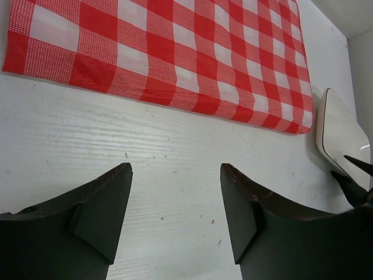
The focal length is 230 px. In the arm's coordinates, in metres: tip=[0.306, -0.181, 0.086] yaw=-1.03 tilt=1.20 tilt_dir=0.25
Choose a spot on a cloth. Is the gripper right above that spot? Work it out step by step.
Cloth: at (174, 46)
Spot straight below the gripper: (130, 175)
Error right in the picture ≈ 0.036 m
Error up in the picture ≈ 0.141 m
Picture right, in the arm's axes = (cos(yaw), sin(yaw)) = (cos(-1.03), sin(-1.03)) = (0.515, -0.857)
Picture up, in the arm's axes = (-sin(yaw), cos(yaw)) = (0.857, 0.515)
Move = error right * picture right + error up * picture up = 0.036 * (0.515, -0.857) + 0.141 * (0.857, 0.515) = (0.139, 0.042) m
New position = tip + move = (0.306, -0.181) + (0.139, 0.042) = (0.445, -0.139) m
Distance to move = sqrt(0.139^2 + 0.042^2) = 0.145 m
Lined up (within 0.02 m)? 0.145 >= 0.02, so no
